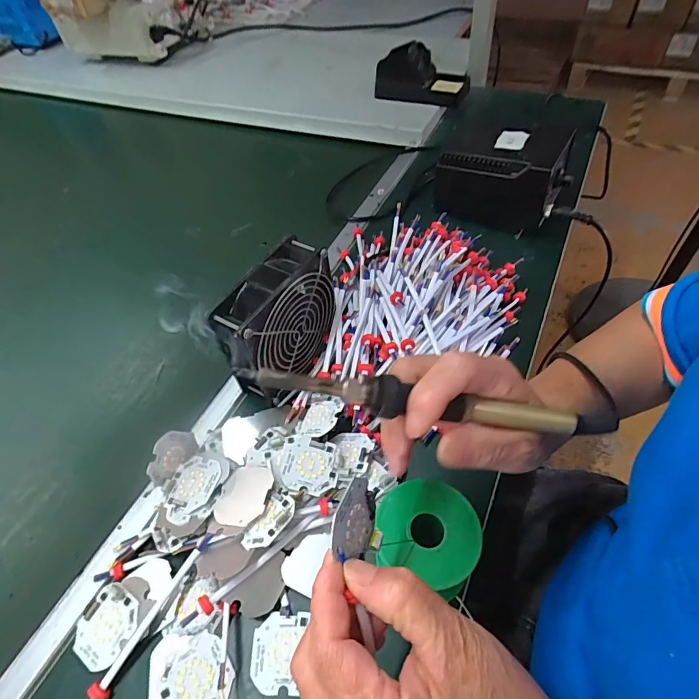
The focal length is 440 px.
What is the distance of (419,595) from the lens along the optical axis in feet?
0.61

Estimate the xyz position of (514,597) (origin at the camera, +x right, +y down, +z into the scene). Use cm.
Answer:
(16.9, 25.3, 44.5)

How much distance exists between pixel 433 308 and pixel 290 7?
3.672ft

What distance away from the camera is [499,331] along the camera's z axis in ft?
1.46

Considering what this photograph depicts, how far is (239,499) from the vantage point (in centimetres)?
34.4

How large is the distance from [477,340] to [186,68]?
108.0 cm

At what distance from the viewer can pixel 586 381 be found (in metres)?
0.31

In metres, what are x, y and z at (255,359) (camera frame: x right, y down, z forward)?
(-0.078, 0.008, 0.366)

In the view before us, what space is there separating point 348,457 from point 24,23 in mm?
1442

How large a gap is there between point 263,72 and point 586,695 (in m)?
1.22

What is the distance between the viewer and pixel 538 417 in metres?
0.24

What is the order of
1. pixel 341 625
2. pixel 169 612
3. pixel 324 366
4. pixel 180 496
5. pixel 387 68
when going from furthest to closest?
pixel 387 68 > pixel 324 366 > pixel 180 496 > pixel 169 612 > pixel 341 625

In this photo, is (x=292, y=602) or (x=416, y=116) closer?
(x=292, y=602)

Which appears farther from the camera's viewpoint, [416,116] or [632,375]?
[416,116]

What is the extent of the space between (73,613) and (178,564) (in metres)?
0.08

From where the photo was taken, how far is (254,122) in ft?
2.61

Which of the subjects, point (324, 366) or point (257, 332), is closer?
point (257, 332)

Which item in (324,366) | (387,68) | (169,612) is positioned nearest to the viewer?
(169,612)

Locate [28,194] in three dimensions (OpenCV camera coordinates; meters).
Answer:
(-1.153, -0.556, 1.566)

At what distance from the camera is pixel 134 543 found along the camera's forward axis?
1.150 ft

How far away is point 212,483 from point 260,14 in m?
1.24

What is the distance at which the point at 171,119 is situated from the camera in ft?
2.85

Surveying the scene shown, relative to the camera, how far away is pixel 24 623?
1.095 feet
